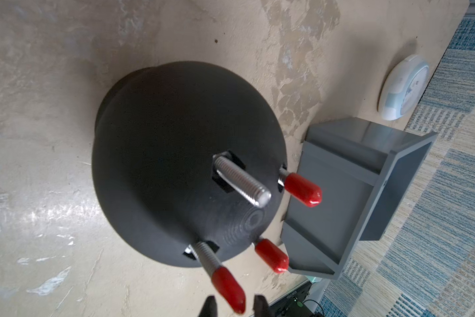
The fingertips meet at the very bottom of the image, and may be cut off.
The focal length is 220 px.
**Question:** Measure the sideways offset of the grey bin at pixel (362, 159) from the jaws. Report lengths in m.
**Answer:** 0.147 right

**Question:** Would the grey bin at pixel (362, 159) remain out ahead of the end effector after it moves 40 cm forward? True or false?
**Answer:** False.

